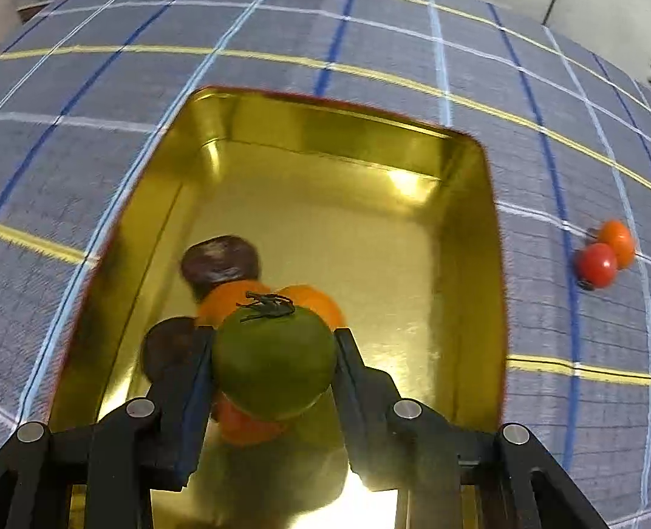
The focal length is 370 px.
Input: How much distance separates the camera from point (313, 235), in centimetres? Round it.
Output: The camera is 21 cm from point (313, 235).
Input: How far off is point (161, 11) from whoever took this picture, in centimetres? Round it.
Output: 32 cm, roughly.
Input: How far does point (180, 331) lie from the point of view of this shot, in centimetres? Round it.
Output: Somewhere near 15 cm.
